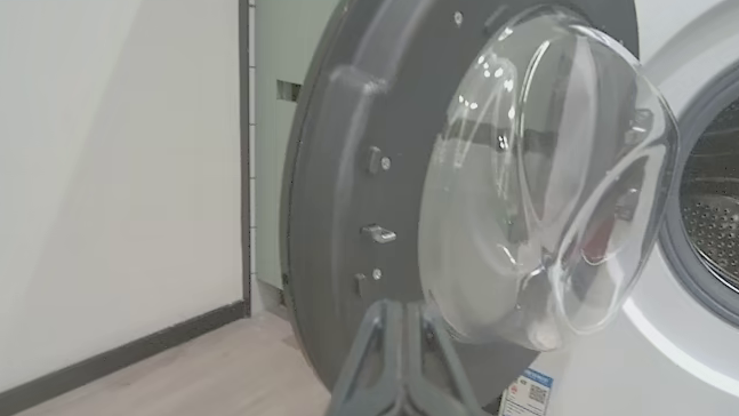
Q1. Please report the distance between the lens and the spot at 224,250. A rough figure will do. Spell it out.
A1. One hundred nineteen centimetres.

Q2. What is the depth value of the spot at 125,21? A rough figure will do. Spell it out.
A2. Ninety-two centimetres.

Q3. What's the front-to-back distance from the spot at 151,402 to the spot at 239,232, relative to the camera? A rough figure will do. Spell it out.
A3. Twenty-one centimetres.

Q4. Depth check: is the spot at 17,161 in front of the spot at 375,170 from the camera's point of view? (yes/no)
A4. No.

